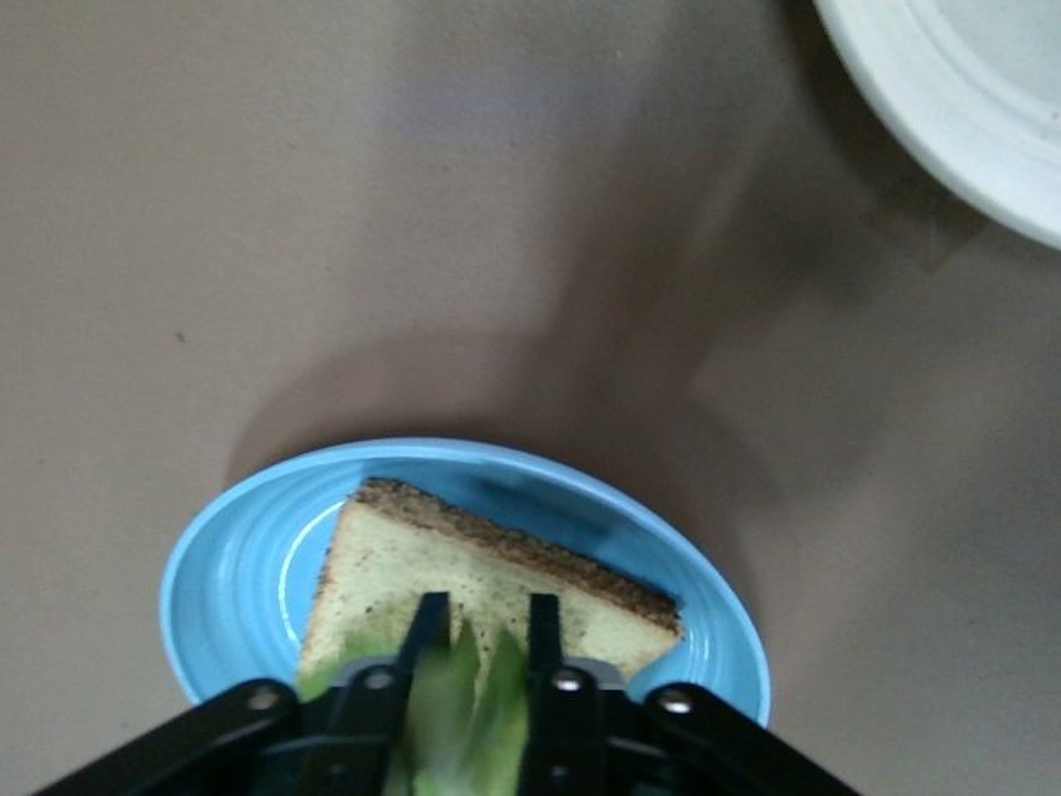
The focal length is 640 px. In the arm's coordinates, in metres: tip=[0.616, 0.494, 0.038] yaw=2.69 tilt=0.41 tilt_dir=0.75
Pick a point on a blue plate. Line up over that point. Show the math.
Blue plate: pixel (244, 564)
Spot straight below the gripper: (507, 572)
Offset right in the picture ≈ -0.094 m
Offset up in the picture ≈ -0.021 m
Picture right, in the arm's axes = (cos(yaw), sin(yaw)) = (cos(2.69), sin(2.69)) = (-0.900, 0.436)
Picture up, in the arm's axes = (-sin(yaw), cos(yaw)) = (-0.436, -0.900)
Move = offset right × picture right + offset up × picture up = -0.094 × (-0.900, 0.436) + (-0.021) × (-0.436, -0.900) = (0.094, -0.022) m
Target = tip + move = (0.616, 0.494) + (0.094, -0.022) = (0.710, 0.472) m
Distance to move = √(0.094² + (-0.022)²) = 0.097 m
Lined up before moving (within 0.02 m)? 0.097 ≥ 0.02, so no
